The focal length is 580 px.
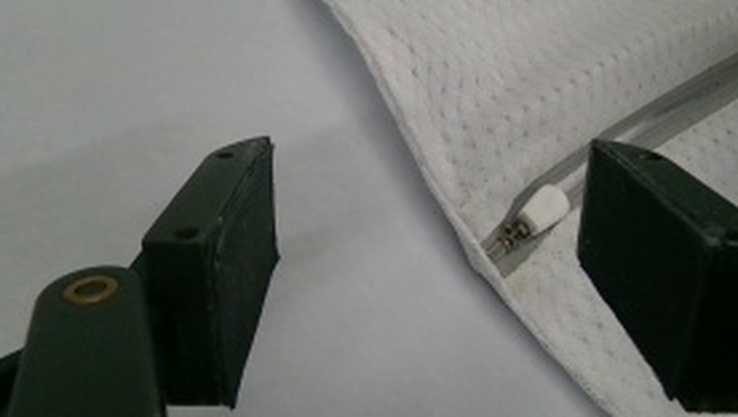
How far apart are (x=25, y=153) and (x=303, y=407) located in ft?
0.286

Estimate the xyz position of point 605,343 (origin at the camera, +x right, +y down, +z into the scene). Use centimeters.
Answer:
(6.7, 3.8, 16.5)

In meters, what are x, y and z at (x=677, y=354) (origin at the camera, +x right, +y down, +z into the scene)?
(0.041, 0.019, 0.078)

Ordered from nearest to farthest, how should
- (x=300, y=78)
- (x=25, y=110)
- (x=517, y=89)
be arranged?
(x=25, y=110), (x=300, y=78), (x=517, y=89)

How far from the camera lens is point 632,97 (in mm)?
198

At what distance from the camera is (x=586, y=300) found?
0.168m

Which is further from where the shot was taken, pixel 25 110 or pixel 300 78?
pixel 300 78

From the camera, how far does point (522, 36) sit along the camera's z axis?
0.634 feet

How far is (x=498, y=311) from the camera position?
0.160 metres

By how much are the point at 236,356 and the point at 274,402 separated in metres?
0.057

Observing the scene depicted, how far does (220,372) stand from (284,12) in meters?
0.120

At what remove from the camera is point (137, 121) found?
0.144 metres

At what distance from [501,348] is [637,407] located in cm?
4.3

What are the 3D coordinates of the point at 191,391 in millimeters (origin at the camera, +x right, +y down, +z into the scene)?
(-23, 24, 77)

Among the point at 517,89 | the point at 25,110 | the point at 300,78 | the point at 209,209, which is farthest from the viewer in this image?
the point at 517,89

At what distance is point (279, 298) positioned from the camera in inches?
5.61

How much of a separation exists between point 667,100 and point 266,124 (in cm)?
14.4

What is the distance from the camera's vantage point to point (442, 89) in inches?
6.83

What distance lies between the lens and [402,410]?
0.470 feet

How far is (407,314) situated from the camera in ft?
0.497

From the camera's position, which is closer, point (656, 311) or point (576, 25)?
point (656, 311)

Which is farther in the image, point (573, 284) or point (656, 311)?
point (573, 284)
